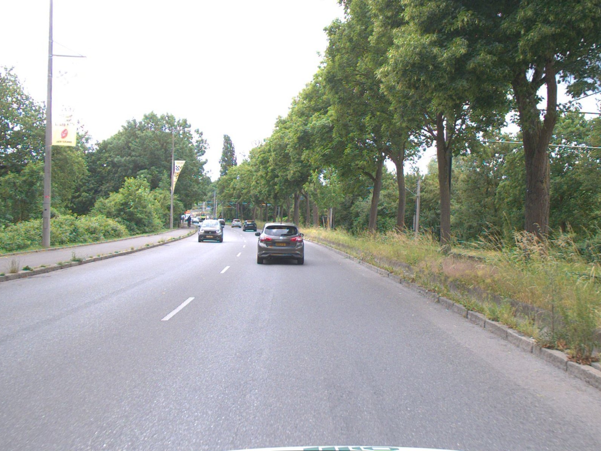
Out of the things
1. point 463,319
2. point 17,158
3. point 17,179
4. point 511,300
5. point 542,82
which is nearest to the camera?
point 511,300

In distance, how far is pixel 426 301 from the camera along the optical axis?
1230cm

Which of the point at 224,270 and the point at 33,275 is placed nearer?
the point at 33,275

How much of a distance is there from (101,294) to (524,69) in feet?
33.1

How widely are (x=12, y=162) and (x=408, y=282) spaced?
1874 inches

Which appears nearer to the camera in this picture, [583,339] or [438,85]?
[583,339]

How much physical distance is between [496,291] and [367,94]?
1120cm

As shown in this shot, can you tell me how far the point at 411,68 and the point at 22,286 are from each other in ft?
32.4

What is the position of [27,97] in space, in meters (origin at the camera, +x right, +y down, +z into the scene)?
(-25.69, -11.51, 58.01)

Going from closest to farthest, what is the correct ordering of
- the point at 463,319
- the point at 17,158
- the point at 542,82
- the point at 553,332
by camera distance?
1. the point at 553,332
2. the point at 463,319
3. the point at 542,82
4. the point at 17,158

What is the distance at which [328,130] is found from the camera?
93.2 feet

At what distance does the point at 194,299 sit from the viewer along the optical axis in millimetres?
12273

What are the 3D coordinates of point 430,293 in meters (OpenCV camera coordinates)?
(2.85, 1.42, 13.17)

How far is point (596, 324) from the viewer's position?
22.7 feet

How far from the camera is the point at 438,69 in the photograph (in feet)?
34.3

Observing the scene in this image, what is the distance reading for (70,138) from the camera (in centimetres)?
2618

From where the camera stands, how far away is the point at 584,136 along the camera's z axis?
4224cm

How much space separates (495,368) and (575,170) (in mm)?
39260

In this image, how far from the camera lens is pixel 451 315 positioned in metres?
10.5

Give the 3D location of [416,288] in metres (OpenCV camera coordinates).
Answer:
(2.83, 1.47, 14.75)

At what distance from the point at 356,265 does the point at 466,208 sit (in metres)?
36.5

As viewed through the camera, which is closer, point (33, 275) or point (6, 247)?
point (33, 275)

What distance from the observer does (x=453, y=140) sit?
2355 cm
